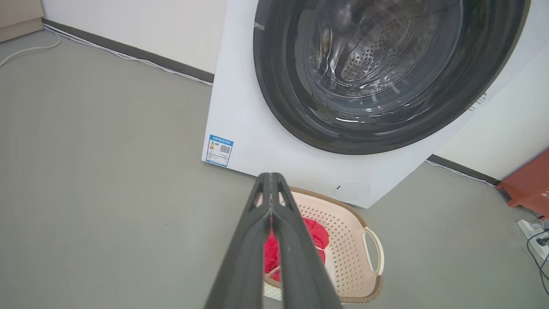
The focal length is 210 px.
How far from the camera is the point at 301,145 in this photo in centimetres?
60.4

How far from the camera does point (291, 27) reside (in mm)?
412

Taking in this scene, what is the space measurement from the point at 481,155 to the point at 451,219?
62.7 cm

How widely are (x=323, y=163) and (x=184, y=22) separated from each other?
863 mm

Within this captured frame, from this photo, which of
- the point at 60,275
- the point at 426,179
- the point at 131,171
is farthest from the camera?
the point at 426,179

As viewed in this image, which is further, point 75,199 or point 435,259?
point 435,259

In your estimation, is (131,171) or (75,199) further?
(131,171)

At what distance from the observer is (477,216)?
1155 millimetres

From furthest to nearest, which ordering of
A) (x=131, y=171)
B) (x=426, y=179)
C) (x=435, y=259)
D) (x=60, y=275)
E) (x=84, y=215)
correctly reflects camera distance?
(x=426, y=179)
(x=435, y=259)
(x=131, y=171)
(x=84, y=215)
(x=60, y=275)

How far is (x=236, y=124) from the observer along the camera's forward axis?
58.2cm

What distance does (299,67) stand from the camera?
18.47 inches

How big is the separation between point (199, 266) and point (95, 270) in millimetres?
196

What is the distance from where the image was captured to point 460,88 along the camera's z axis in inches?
17.73

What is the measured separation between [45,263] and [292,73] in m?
0.619

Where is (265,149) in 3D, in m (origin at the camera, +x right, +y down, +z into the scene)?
(-0.023, -0.041, 0.629)

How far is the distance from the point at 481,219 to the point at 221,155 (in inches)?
58.96

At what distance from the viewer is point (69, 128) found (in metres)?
0.583

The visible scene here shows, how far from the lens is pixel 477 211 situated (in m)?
1.201

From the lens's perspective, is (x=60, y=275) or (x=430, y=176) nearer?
(x=60, y=275)

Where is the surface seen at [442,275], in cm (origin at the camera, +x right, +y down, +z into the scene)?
(62.8, 41.2, 74.4)

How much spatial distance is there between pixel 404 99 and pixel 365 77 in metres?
0.112

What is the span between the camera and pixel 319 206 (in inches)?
22.26

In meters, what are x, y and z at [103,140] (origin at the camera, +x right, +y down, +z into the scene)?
(-0.492, -0.069, 0.598)
